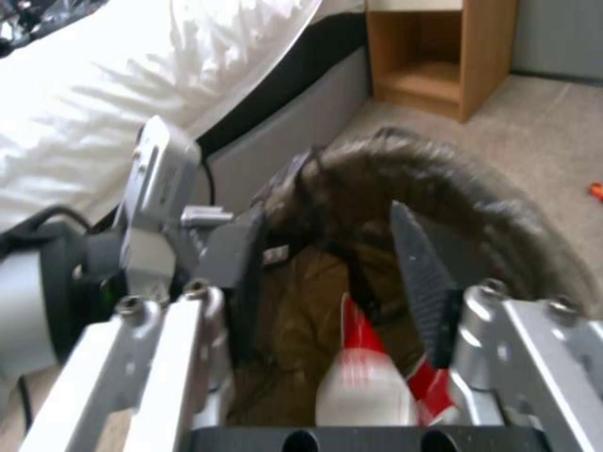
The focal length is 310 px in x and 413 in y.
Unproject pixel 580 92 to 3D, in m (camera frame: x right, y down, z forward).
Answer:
(0.939, -0.338, 1.016)

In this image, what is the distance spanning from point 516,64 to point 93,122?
1.45 meters

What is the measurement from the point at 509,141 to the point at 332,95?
61.4 centimetres

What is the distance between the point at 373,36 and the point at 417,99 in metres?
0.27

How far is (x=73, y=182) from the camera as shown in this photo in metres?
0.80

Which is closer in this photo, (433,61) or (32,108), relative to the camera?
(32,108)

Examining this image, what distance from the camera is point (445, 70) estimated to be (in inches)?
48.19

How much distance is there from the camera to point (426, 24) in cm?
136.1

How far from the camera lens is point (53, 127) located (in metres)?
0.76

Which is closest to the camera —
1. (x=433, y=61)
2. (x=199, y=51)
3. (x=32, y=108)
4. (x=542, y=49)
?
(x=32, y=108)

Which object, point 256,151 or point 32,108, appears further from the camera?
point 256,151

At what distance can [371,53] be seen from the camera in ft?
4.15

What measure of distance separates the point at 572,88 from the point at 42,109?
63.02 inches

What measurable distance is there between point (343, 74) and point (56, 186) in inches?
38.42

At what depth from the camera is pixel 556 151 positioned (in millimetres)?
887

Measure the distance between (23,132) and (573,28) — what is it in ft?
5.34

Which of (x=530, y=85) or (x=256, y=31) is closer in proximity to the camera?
(x=256, y=31)

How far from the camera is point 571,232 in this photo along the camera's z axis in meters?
0.71

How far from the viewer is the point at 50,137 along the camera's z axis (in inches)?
29.84

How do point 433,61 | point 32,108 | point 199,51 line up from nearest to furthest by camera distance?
point 32,108 < point 199,51 < point 433,61

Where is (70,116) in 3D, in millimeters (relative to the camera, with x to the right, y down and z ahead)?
(-585, -210, 771)

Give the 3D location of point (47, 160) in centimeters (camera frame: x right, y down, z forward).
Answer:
(-63.5, -12.4, 76.1)

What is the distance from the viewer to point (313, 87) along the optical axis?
114.3 centimetres
